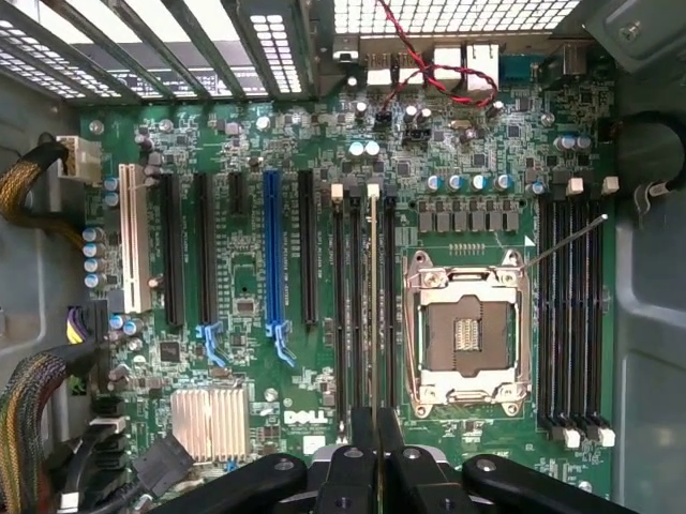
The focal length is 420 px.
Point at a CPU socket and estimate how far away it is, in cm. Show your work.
Position in the image: (470, 332)
Edge pixels: (466, 267), (468, 404)
Size in the image = √((468 − 466)² + (404 − 267)²) = 137 px
Real size ≈ 8.4 cm
Depth = focal length × real size ÷ size in the image = 420 × 8.4 ÷ 137 = 25.8 cm
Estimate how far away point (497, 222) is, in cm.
25.0
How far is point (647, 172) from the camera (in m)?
0.23
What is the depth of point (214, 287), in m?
0.26
